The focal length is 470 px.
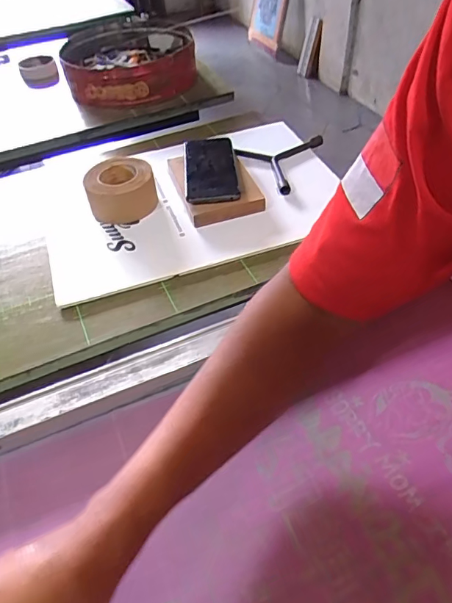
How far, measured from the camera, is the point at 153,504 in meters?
0.31

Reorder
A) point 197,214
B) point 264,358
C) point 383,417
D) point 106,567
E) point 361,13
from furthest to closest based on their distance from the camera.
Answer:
point 361,13 > point 197,214 > point 383,417 > point 264,358 > point 106,567

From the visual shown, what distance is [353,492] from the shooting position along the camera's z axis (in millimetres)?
387

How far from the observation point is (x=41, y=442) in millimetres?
431

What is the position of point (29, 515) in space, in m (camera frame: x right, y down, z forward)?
(-0.162, 0.176, 0.390)

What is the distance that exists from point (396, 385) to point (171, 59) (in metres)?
0.70

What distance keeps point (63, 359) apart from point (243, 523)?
0.26 metres

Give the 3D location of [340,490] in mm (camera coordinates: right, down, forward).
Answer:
(94, 156, 388)

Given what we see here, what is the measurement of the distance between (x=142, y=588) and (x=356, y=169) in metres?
0.33

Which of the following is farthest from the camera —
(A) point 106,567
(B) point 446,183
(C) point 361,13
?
(C) point 361,13

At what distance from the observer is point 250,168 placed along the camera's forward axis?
710mm

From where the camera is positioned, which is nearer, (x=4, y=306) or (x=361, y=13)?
(x=4, y=306)

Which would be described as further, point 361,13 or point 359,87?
point 359,87

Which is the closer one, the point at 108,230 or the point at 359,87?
the point at 108,230

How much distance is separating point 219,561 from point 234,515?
0.03 meters

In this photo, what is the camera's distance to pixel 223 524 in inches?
14.54

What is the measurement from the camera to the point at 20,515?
0.39 metres

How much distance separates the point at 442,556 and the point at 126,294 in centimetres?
40.0

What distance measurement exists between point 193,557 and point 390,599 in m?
0.14

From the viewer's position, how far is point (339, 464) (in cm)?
40.4

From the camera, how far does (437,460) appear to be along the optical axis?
399 millimetres

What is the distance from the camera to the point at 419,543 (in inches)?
14.09

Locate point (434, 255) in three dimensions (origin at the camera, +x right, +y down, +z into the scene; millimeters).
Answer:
(133, -29, 299)
